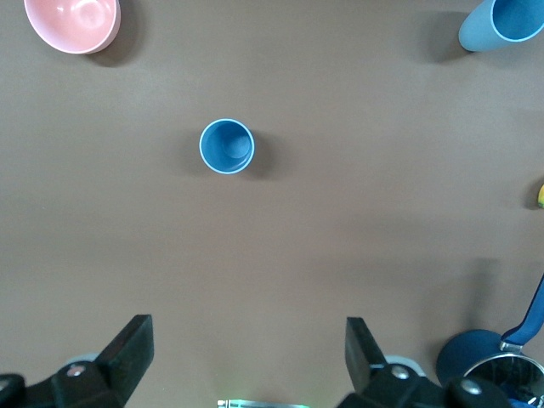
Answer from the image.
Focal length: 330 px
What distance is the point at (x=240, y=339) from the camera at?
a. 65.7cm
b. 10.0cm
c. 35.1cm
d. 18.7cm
a.
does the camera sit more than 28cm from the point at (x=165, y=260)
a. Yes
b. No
a.
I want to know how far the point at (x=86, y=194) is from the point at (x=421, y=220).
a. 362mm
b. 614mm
b.
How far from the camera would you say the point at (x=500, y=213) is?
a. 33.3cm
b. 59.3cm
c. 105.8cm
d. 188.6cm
b.
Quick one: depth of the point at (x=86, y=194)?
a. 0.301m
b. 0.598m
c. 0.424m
b.
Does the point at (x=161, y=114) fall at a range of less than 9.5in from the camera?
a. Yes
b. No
b.
